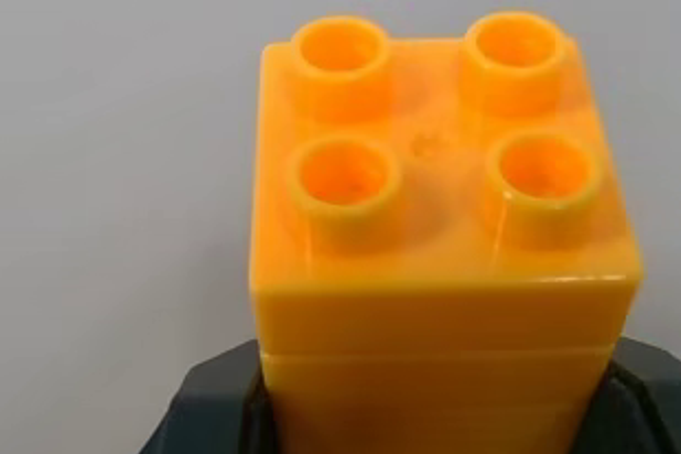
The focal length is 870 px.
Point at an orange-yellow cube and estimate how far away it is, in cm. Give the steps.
Location: (441, 261)
Opposite edges: (249, 259), (637, 249)
Span in pixels = √((637 − 249)² + (259 − 249)²) = 388 px
Physical span ≈ 3.2 cm
Depth = focal length × physical span ÷ span in pixels = 870 × 3.2 ÷ 388 = 7.2 cm
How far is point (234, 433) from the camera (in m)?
0.07
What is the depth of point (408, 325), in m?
0.07
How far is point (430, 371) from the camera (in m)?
0.08
